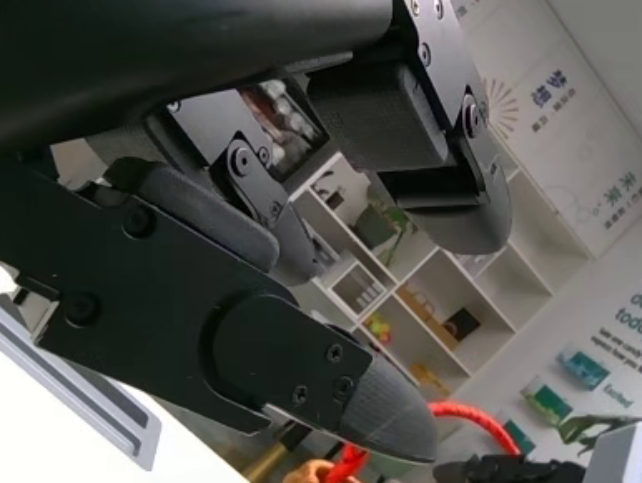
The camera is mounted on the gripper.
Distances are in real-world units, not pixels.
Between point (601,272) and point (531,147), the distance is 0.9 meters.
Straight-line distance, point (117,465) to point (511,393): 3.6 meters.
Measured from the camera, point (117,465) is 0.5 meters away.
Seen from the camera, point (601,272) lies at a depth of 4.0 meters.
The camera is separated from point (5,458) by 0.4 meters.
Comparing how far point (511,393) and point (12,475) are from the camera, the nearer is point (12,475).
